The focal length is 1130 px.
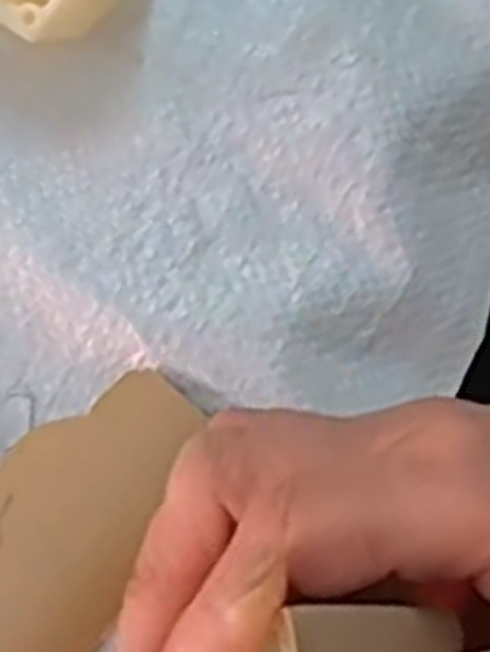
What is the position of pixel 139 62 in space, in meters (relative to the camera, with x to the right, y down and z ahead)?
(-0.028, -0.071, 0.299)

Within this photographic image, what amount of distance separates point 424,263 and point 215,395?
0.212ft

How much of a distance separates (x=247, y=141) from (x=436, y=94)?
0.052 metres

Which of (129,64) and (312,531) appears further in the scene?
(129,64)

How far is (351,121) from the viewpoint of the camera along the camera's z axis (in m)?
0.290

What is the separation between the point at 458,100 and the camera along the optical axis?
0.977ft

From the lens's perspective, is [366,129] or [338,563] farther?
[366,129]

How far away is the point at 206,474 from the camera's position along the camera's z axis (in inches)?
8.25

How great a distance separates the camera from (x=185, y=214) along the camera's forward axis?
0.289 metres

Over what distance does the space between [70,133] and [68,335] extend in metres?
0.054

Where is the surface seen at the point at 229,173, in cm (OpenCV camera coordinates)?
(-0.4, -4.0, 29.3)

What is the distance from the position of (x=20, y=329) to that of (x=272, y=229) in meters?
0.069

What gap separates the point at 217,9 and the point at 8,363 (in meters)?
0.108

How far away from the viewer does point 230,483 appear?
0.681 feet

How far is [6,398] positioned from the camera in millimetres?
281

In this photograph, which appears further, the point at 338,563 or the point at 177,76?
the point at 177,76

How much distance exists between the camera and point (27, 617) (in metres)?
0.262

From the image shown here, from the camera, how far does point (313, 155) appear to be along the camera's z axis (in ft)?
0.954

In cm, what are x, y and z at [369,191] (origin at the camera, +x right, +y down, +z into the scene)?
(3.2, -3.5, 28.8)

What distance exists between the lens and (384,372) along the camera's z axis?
290 mm

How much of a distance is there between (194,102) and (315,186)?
0.039 meters
